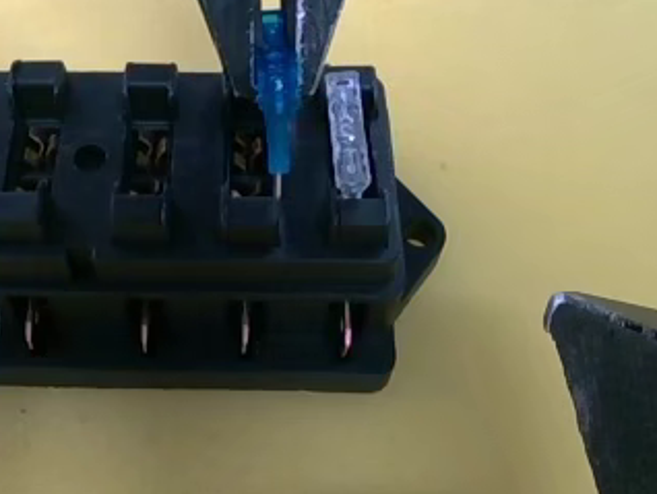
**Question:** Say how far the blue fuse at (275,94) is from the fuse box at (104,207). Reply in plain English.
**Answer:** ~0.029 meters

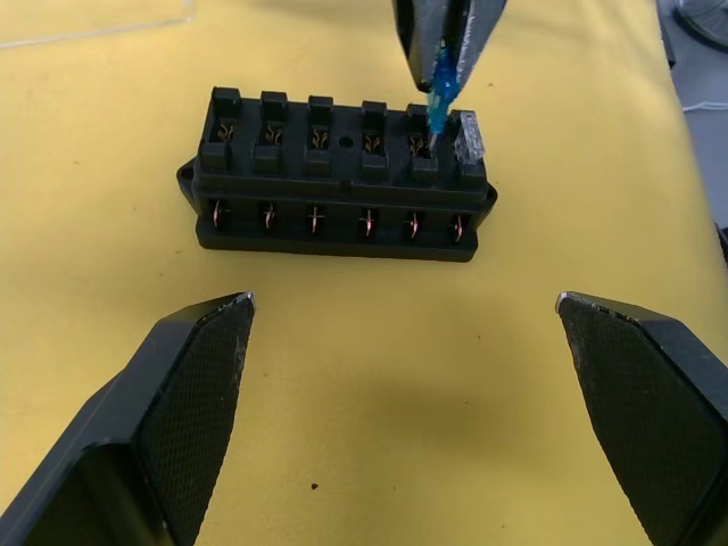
**Question:** Say how far the fuse box at (337,183) is from the blue fuse at (440,98). Reply in plain English.
**Answer:** ~0.039 meters

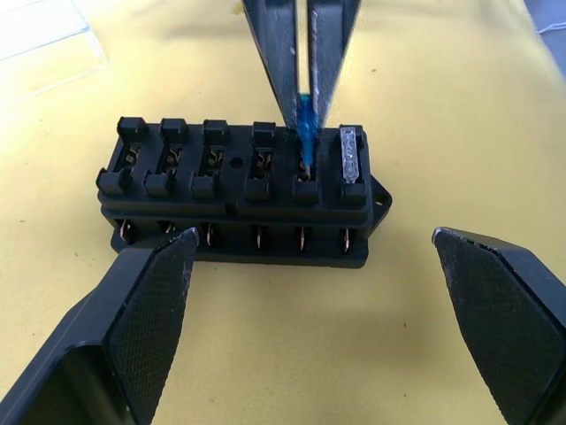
**Question:** Say how far the blue fuse at (304,133) is from the grey fuse at (351,153). Reply in plain English.
**Answer:** ~0.016 meters

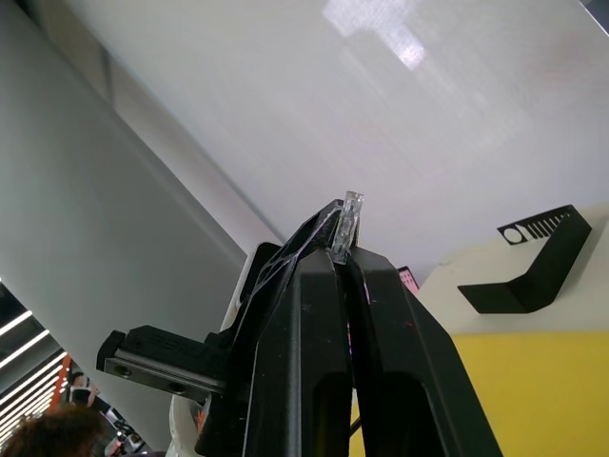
**Question:** Say how far the point at (337,268) is from the point at (460,179). Reply in plain English.
**Answer:** ~0.833 meters

